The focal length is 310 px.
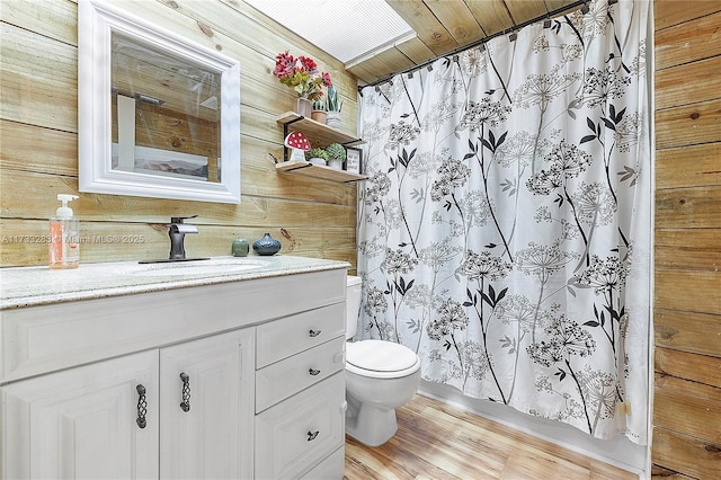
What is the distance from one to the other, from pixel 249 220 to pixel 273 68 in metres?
0.83

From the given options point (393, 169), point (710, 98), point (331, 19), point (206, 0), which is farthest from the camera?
point (393, 169)

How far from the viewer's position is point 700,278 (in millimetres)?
1028

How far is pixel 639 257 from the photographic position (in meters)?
1.31

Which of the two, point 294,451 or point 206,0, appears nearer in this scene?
point 294,451

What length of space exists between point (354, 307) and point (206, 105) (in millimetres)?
1274

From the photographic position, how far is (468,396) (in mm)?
1795

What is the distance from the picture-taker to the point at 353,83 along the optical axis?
85.5 inches

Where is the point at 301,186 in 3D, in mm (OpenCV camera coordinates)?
(-352, -318, 1829)

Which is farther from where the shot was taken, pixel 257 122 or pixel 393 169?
pixel 393 169

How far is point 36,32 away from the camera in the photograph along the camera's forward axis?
99 cm

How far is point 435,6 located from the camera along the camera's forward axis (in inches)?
60.2

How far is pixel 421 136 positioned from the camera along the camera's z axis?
1.93 meters

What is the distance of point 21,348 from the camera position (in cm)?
61

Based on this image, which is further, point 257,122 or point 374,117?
point 374,117

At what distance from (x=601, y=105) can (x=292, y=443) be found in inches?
75.5

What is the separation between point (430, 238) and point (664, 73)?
118 cm

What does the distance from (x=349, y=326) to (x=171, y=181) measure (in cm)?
116

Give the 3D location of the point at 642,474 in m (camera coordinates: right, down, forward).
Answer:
(1.25, 1.04, 1.36)

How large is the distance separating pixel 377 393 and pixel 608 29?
196cm

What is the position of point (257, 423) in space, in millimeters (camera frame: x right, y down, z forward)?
(-336, 596, 1001)

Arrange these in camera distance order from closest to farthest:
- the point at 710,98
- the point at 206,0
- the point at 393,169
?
1. the point at 710,98
2. the point at 206,0
3. the point at 393,169

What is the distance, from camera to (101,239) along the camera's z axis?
3.69 feet
